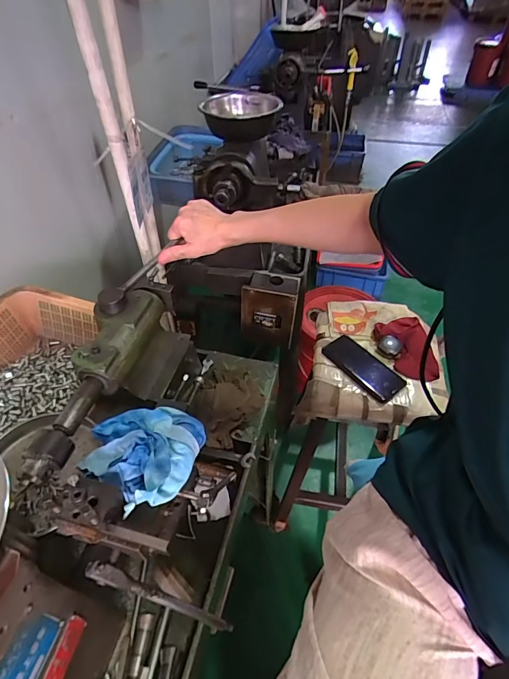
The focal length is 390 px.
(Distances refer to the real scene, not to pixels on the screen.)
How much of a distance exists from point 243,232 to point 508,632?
1.612 ft

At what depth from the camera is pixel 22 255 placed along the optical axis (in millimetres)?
995

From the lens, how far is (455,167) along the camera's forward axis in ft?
1.046

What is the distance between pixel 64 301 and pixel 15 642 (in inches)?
20.87

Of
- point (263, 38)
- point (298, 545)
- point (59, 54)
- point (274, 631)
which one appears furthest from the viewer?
point (263, 38)

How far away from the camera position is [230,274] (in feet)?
3.096

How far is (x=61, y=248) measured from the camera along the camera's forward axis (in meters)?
1.098

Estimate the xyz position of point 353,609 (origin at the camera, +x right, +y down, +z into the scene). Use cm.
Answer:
(8.5, 23.2, 33.2)

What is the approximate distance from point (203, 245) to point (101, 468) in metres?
0.322

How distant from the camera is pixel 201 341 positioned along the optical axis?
111.4 cm

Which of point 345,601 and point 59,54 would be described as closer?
point 345,601

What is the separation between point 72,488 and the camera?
358 millimetres

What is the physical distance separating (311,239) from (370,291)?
1.506 meters

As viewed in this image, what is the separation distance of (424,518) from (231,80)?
214.5cm

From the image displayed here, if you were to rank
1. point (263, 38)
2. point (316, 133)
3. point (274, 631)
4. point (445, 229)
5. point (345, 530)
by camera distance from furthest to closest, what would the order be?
point (263, 38)
point (316, 133)
point (274, 631)
point (345, 530)
point (445, 229)

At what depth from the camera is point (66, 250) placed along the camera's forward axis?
43.72 inches

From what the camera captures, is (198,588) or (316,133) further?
(316,133)

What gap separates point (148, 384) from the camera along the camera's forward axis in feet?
1.813

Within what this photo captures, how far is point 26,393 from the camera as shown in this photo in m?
0.644

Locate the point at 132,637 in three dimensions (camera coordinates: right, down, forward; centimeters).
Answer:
(-15.0, 36.4, 47.2)

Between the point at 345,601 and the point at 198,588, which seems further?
the point at 198,588

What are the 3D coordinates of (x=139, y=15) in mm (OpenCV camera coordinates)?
(-356, -1002, 1195)

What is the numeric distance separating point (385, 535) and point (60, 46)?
3.176ft
